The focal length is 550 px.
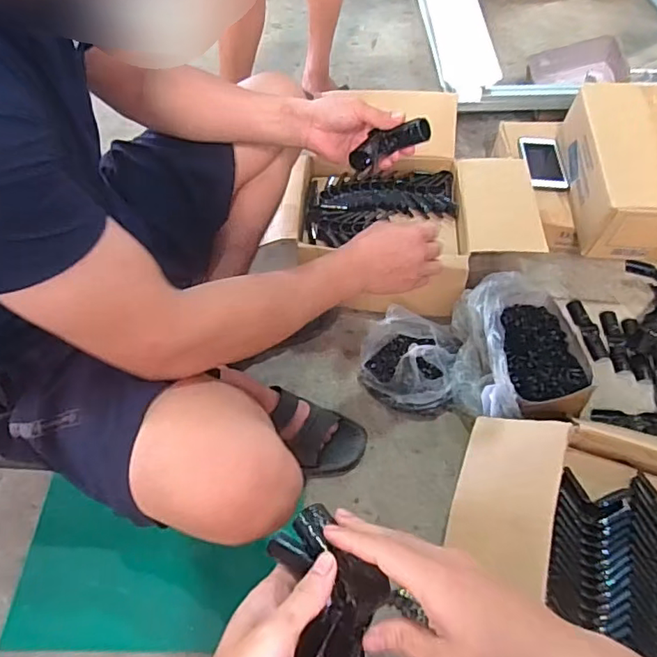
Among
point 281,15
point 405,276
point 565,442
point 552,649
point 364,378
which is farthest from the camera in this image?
point 281,15

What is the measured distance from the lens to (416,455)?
89.3cm

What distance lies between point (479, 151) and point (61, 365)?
3.644ft

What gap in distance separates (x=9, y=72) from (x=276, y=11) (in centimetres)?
166.6

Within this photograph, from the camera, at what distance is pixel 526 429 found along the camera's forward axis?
0.758 m

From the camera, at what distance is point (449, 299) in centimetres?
100.0

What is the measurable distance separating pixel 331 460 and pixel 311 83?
100.9 centimetres

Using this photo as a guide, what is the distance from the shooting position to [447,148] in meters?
1.124

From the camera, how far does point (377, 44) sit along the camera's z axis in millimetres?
1641

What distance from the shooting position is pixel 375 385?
0.934 meters

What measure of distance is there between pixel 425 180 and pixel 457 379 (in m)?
0.434

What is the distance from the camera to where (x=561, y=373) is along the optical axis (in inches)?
35.53

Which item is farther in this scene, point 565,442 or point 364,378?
point 364,378

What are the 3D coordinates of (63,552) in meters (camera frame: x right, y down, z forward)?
(-0.390, 0.327, 0.822)

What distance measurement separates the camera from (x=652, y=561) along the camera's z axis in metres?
0.703

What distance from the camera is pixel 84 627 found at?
77.1 centimetres

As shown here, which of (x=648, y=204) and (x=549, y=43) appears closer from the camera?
(x=648, y=204)

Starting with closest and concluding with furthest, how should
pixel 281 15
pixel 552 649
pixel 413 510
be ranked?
pixel 552 649, pixel 413 510, pixel 281 15

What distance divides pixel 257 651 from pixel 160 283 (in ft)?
0.986

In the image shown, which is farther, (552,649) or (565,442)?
(565,442)

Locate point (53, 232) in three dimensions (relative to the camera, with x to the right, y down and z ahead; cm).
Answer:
(-22.5, -7.9, 44.4)

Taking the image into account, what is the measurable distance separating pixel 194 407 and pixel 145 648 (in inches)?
18.25

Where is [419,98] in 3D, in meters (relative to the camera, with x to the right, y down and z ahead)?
(0.190, -0.478, 1.124)
